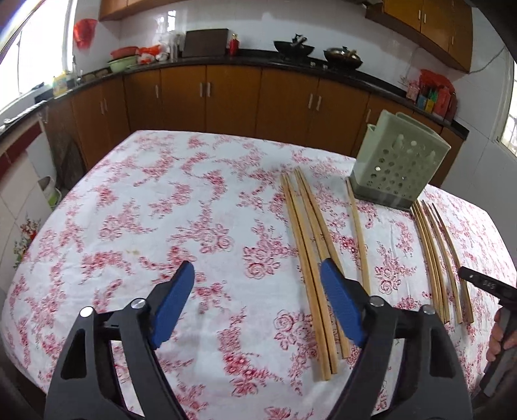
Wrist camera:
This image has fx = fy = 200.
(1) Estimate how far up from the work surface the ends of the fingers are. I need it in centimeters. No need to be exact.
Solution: 5 centimeters
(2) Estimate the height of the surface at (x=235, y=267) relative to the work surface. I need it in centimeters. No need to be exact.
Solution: 0 centimeters
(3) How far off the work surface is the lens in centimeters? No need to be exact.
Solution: 17 centimeters
